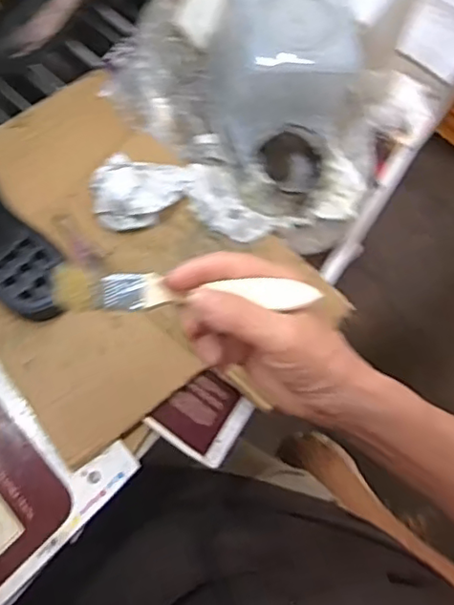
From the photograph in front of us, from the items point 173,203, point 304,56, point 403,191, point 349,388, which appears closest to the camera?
point 349,388

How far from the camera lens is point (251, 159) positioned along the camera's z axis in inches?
20.49

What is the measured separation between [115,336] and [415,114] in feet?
1.302

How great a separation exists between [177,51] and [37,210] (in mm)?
233

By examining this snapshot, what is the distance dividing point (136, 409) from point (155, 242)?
148 mm

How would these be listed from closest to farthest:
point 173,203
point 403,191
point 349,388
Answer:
point 349,388 → point 173,203 → point 403,191

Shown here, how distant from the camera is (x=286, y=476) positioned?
23.73 inches

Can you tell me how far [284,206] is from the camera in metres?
0.542

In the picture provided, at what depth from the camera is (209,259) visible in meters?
0.343

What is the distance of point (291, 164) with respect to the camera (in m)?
0.555

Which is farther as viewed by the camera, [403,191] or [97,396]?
[403,191]

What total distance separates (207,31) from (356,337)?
89.6cm

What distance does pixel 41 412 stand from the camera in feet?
1.558

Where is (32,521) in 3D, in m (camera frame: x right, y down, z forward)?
(-0.154, 0.168, 0.461)

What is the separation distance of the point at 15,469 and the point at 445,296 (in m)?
1.153

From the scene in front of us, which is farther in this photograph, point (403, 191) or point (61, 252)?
point (403, 191)

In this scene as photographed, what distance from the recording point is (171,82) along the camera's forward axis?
0.578 metres

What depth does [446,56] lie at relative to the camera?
672mm

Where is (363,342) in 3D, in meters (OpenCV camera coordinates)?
(0.286, 0.075, 1.353)

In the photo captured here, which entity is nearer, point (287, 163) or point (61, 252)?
point (61, 252)

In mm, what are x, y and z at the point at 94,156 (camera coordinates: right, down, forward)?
(-135, -148, 561)

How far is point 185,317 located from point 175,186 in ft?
0.707

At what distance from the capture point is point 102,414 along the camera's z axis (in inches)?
19.09
